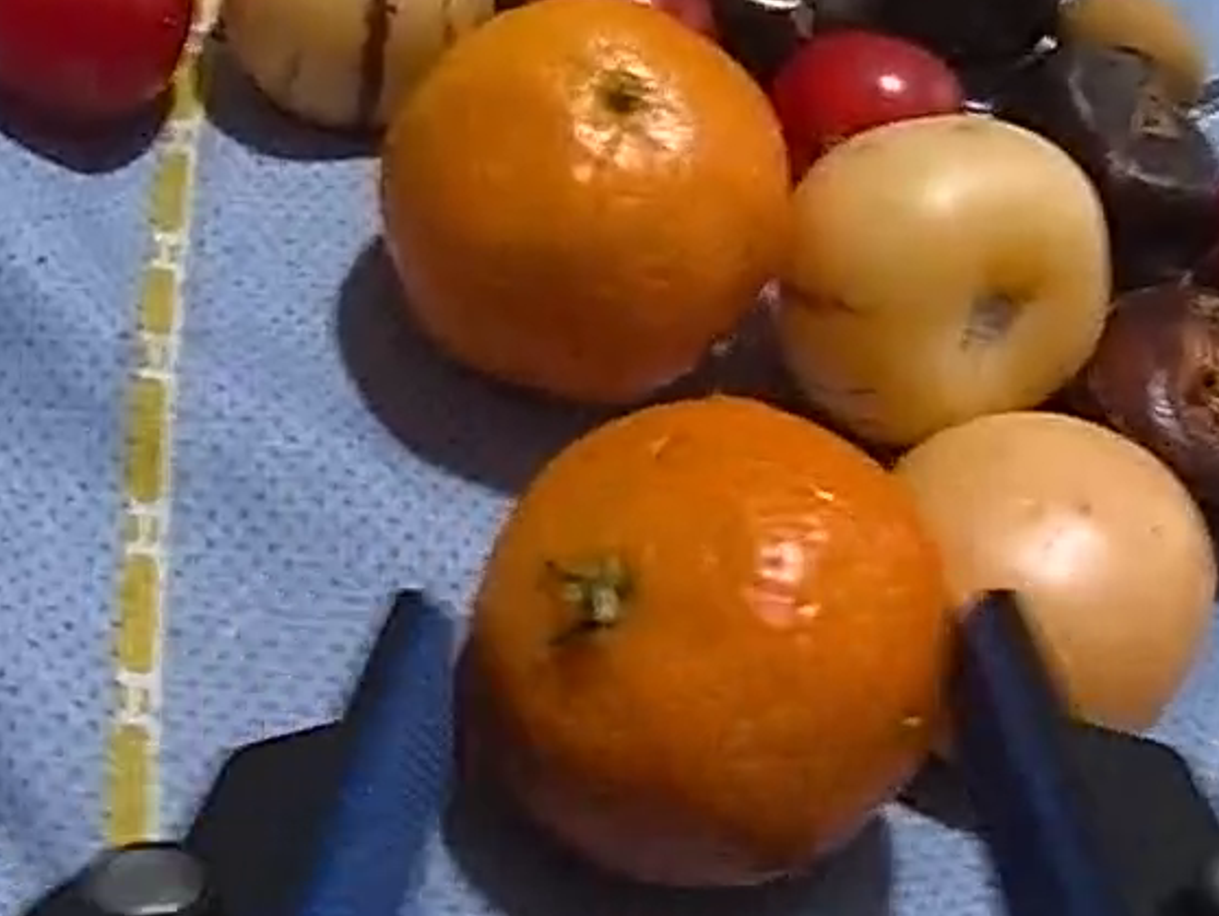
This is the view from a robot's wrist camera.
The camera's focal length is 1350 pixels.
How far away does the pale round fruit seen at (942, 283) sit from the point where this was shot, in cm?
~15.3 cm
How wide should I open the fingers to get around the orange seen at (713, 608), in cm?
~4.2 cm
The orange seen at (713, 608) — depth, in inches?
~4.3 in
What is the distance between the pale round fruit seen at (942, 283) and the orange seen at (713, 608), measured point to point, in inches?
~2.3 in
